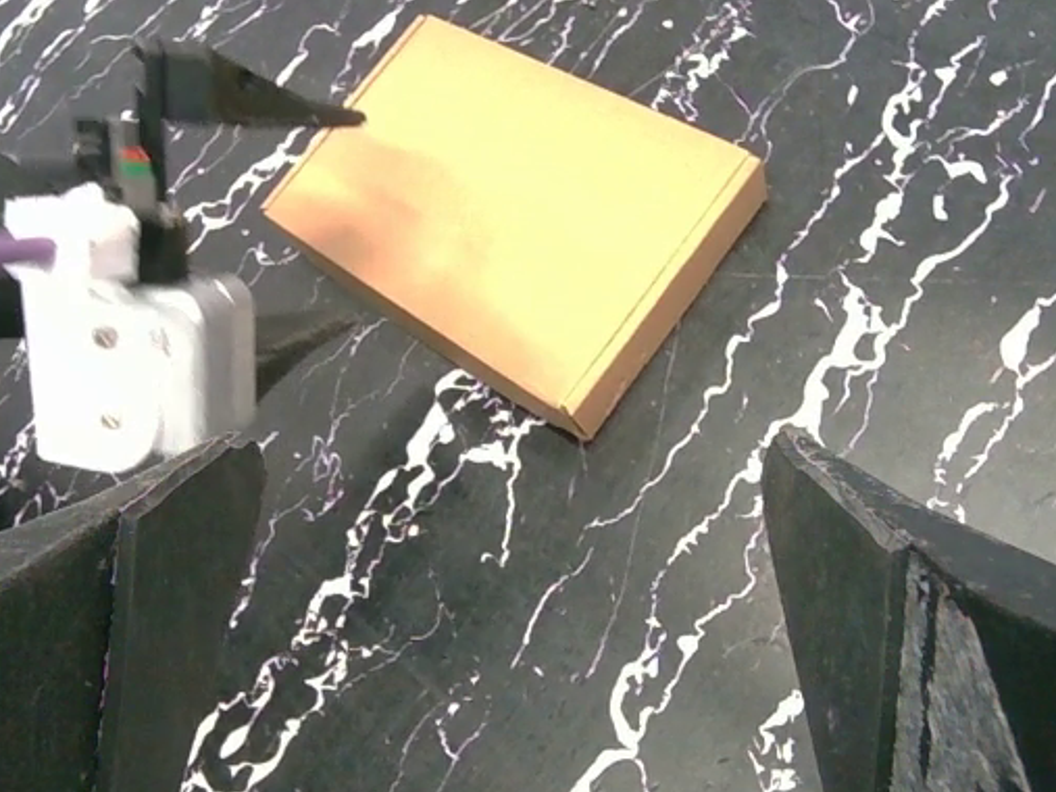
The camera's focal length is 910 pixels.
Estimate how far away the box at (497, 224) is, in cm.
40.4
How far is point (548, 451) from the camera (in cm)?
37.5
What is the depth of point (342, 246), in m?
0.412
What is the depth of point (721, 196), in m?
0.362
